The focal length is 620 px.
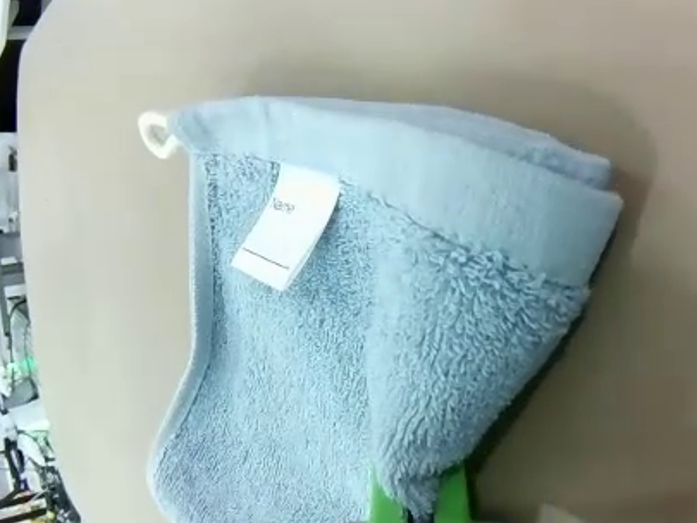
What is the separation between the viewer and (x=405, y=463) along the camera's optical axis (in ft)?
0.450

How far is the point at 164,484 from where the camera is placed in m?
0.241

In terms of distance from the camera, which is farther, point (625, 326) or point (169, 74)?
point (169, 74)

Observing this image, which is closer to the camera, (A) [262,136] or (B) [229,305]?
(A) [262,136]

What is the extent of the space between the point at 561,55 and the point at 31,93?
67.3 cm

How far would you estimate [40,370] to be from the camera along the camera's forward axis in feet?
2.524

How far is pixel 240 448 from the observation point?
0.730 feet

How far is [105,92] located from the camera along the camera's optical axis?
14.81 inches

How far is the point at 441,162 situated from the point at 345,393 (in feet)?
0.264

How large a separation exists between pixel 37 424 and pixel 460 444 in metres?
1.730

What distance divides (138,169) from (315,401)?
0.202 metres

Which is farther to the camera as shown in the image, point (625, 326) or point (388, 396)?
point (388, 396)

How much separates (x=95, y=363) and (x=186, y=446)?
0.922ft

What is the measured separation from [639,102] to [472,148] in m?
0.035

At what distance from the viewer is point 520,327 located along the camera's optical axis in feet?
0.408

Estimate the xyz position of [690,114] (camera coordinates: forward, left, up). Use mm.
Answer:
(101, -62, 28)

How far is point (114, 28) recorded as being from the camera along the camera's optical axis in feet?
1.182

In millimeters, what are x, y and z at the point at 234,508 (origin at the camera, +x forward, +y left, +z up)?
(222, 45, -93)

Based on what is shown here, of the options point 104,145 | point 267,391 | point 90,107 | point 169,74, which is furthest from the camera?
point 90,107

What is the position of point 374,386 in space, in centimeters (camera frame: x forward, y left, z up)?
(15.1, -0.6, -3.1)

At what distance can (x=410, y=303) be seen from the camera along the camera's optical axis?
0.458ft

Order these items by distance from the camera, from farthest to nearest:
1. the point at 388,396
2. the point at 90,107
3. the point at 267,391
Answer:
the point at 90,107 → the point at 267,391 → the point at 388,396

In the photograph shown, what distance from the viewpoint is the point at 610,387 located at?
12.1cm
